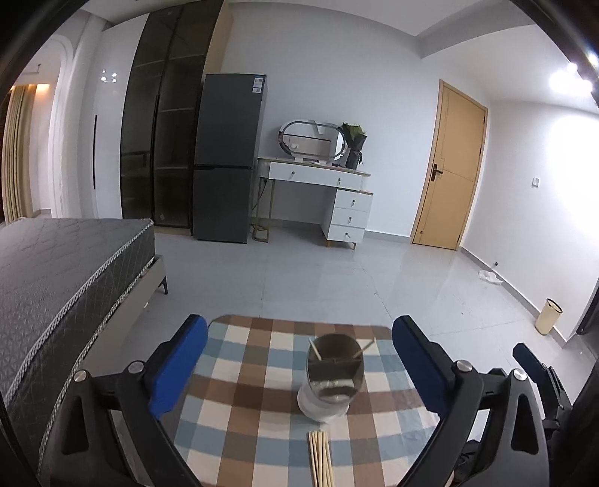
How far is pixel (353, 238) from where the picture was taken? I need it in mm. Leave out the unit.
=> 2061
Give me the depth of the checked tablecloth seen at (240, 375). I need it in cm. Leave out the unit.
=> 47.9
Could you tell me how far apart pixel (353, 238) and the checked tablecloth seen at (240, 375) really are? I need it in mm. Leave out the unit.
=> 1759
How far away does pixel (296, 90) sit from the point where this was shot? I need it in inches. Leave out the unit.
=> 70.8
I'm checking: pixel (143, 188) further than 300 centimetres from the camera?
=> no
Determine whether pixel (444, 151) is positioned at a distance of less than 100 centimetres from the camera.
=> no
